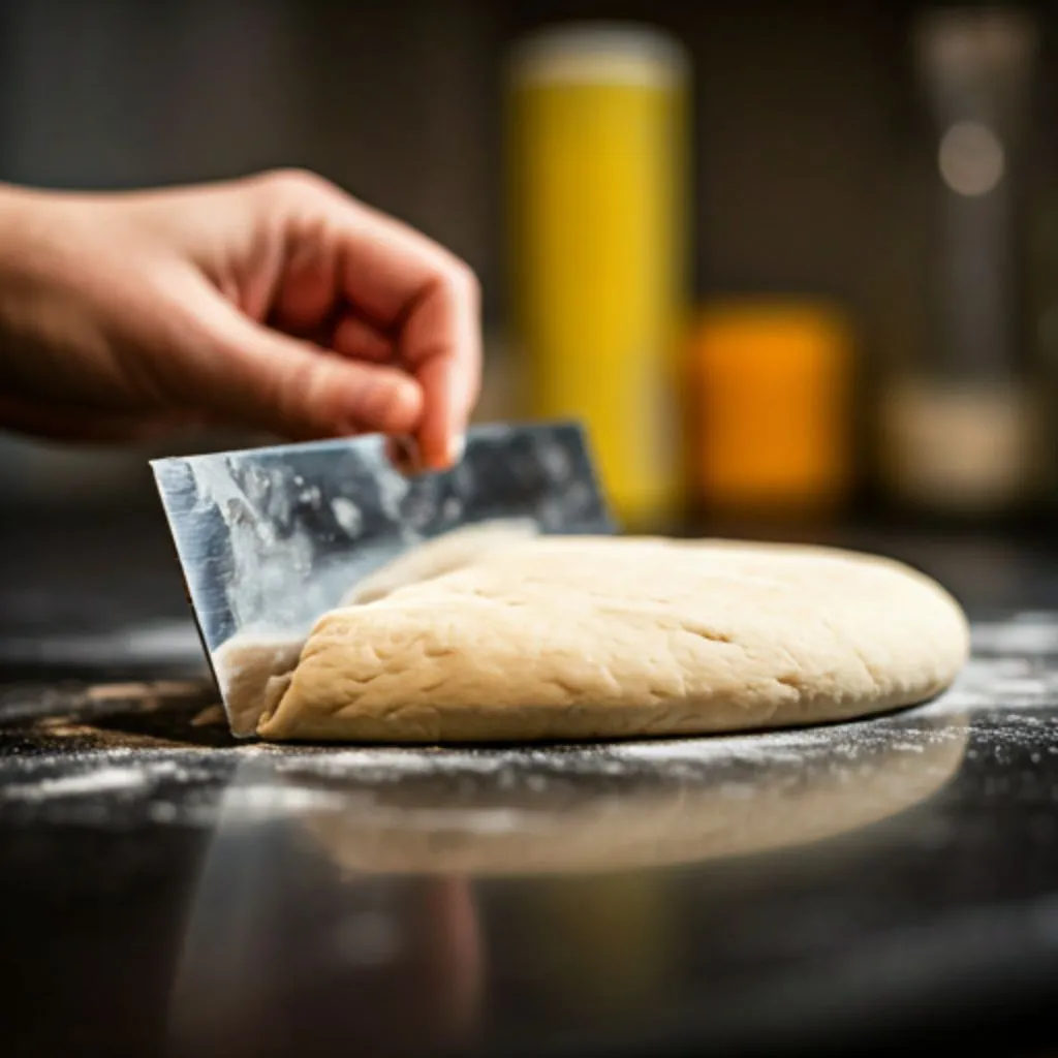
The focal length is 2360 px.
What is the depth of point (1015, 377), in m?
1.170
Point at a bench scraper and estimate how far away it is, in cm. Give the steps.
Pixel: (345, 530)
Edges: (186, 581), (589, 454)
Apparent size = √((589 − 186)² + (581 − 454)²) = 423 px
Actual size ≈ 12.2 cm
Distance = focal length × actual size ÷ apparent size = 2360 × 12.2 ÷ 423 = 68.1 cm
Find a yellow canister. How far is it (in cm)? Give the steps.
Pixel: (601, 245)
Edges: (588, 29), (626, 520)
Apparent size = √((626 − 588)² + (520 − 29)²) = 492 px
Actual size ≈ 25.1 cm
Distance = focal length × actual size ÷ apparent size = 2360 × 25.1 ÷ 492 = 120.4 cm
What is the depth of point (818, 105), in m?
1.300
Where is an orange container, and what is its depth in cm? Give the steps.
Pixel: (772, 405)
Edges: (769, 509), (772, 302)
Apparent size = √((772 − 769)² + (509 − 302)²) = 207 px
Actual size ≈ 10.9 cm
Distance = focal length × actual size ÷ apparent size = 2360 × 10.9 ÷ 207 = 124.3 cm
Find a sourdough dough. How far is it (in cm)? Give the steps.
Pixel: (622, 643)
Edges: (273, 685), (961, 621)
Apparent size = √((961 − 273)² + (685 − 621)²) = 691 px
Actual size ≈ 18.9 cm
Distance = focal length × actual size ÷ apparent size = 2360 × 18.9 ÷ 691 = 64.5 cm
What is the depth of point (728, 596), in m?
0.663
